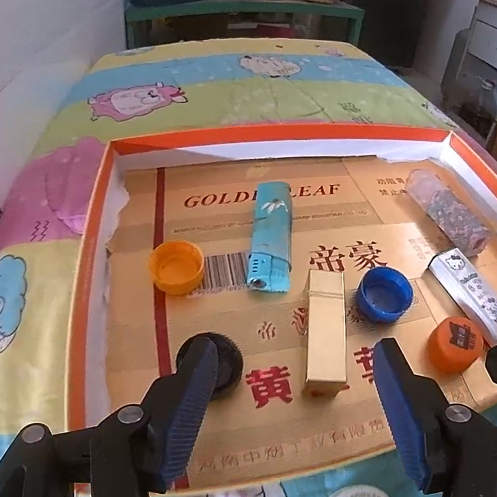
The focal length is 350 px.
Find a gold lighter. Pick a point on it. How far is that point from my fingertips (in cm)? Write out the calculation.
Where the fingertips would meet: at (297, 345), depth ≈ 13.1 cm
Gold lighter: at (325, 334), depth ≈ 15.7 cm
Forward = object depth - fingertip depth = 15.7 - 13.1 = 2.6 cm
Right of the fingertips ≈ 1.3 cm
Down from the fingertips ≈ 0.2 cm
Total distance = √(forward² + right² + down²) = √(2.6² + 1.3² + 0.2²) = 2.9 cm
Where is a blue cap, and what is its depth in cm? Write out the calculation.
Pixel: (384, 294)
Edges: (361, 278), (405, 313)
Size in the image = √((405 - 361)² + (313 - 278)²) = 56 px
True size ≈ 3.1 cm
Depth = focal length × true size / size in the image = 350 × 3.1 / 56 = 19.4 cm
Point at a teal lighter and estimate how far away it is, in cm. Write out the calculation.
Pixel: (271, 237)
Edges: (251, 235), (291, 238)
Size in the image = √((291 - 251)² + (238 - 235)²) = 40 px
True size ≈ 2.3 cm
Depth = focal length × true size / size in the image = 350 × 2.3 / 40 = 20.1 cm
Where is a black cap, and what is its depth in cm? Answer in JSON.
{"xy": [228, 362], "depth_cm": 14.9}
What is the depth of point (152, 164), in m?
0.246
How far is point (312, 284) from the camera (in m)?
0.174
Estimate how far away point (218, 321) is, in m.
0.173
